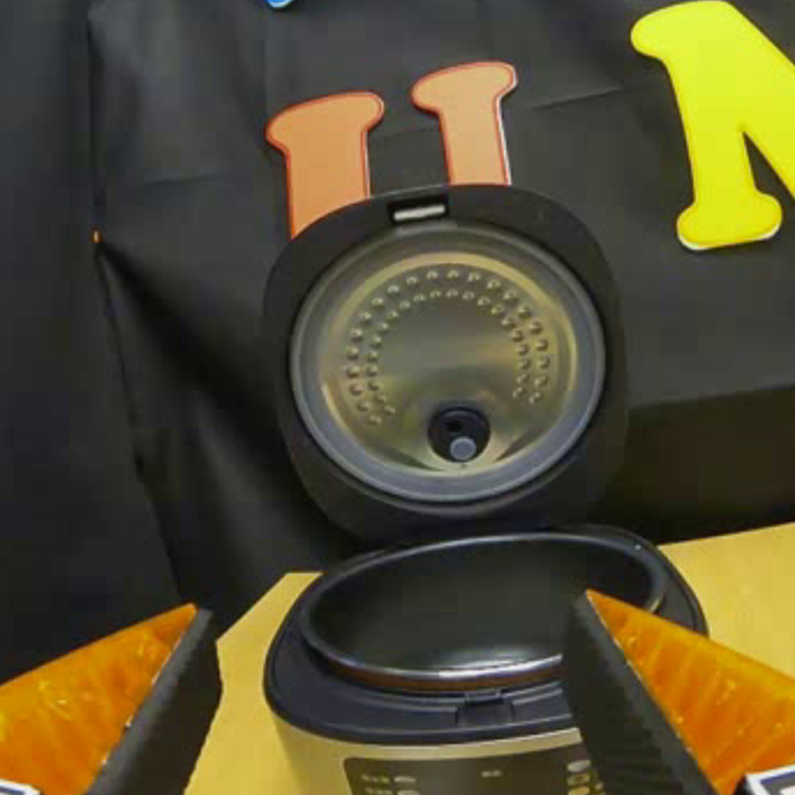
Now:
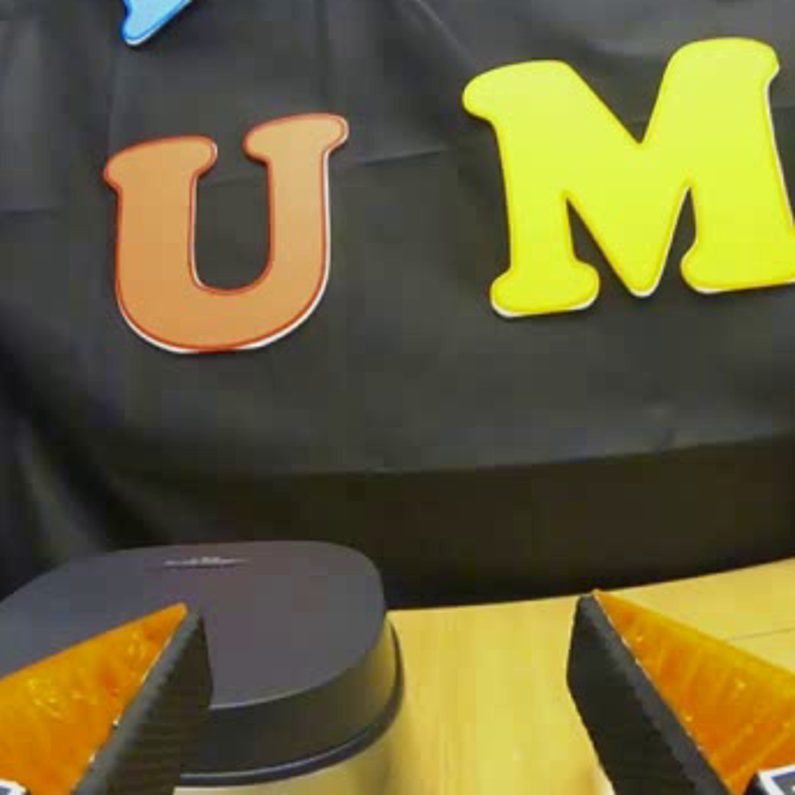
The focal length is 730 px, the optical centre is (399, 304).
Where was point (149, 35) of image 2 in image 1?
out of view
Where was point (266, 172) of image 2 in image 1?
[438, 122]
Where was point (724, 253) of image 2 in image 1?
out of view
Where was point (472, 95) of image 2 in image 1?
[640, 36]
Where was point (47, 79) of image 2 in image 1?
[191, 48]
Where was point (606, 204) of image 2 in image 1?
[781, 136]
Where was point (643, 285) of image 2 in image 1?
out of view
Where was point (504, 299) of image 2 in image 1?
[691, 233]
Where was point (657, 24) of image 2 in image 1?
out of view
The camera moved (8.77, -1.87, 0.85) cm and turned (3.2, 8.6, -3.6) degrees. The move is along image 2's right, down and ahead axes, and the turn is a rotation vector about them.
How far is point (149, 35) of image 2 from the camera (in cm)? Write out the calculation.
Match in image 1: out of view, so can't triangulate
Estimated depth ≈ 88.1 cm
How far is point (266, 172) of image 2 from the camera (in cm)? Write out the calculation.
Match in image 1: (438, 122)
Lens distortion: too large to triangulate
Estimated depth ≈ 82.3 cm
